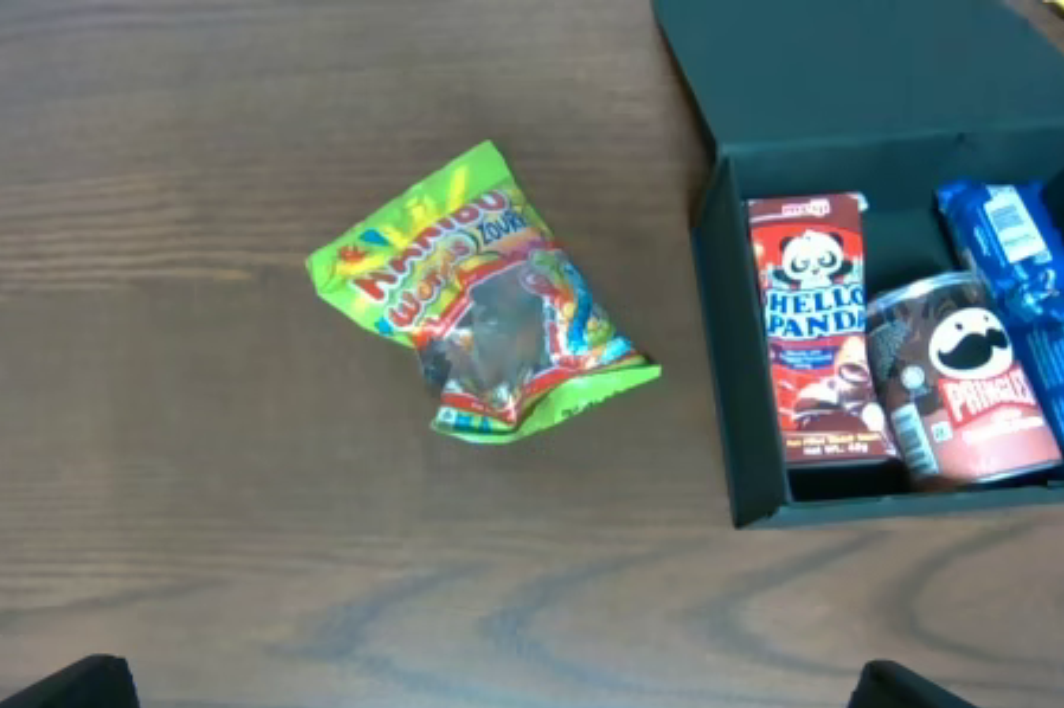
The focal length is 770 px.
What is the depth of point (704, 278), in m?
0.44
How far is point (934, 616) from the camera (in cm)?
39.9
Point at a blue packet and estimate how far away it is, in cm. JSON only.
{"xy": [1008, 240], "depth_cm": 39.8}
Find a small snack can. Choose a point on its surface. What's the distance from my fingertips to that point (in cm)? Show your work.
Where the fingertips would meet: pixel (475, 698), depth ≈ 9.5 cm
Small snack can: pixel (977, 439), depth ≈ 35.2 cm
Ahead = object depth - fingertip depth = 35.2 - 9.5 = 25.7 cm
Right of the fingertips ≈ 22.9 cm
Down from the fingertips ≈ -2.8 cm
Straight-line distance = √(ahead² + right² + down²) = √(25.7² + 22.9² + (-2.8)²) = 34.5 cm
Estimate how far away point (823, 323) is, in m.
0.38
